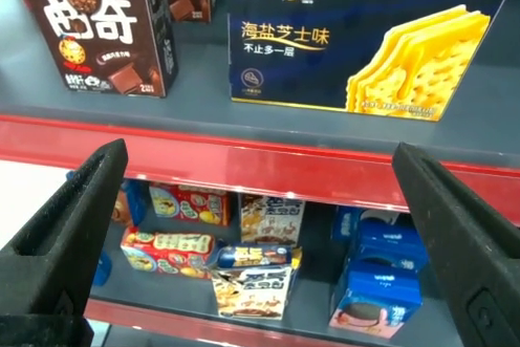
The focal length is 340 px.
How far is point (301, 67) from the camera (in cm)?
23.9
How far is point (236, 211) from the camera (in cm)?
65.7
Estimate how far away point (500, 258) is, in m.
0.076
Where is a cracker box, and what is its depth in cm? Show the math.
Pixel: (352, 46)
Opposite edges: (230, 50), (475, 50)
Size in the image = 475 - 230 = 245 px
Physical size: about 15.6 cm
Distance = focal length * physical size / size in the image = 340 * 15.6 / 245 = 21.6 cm
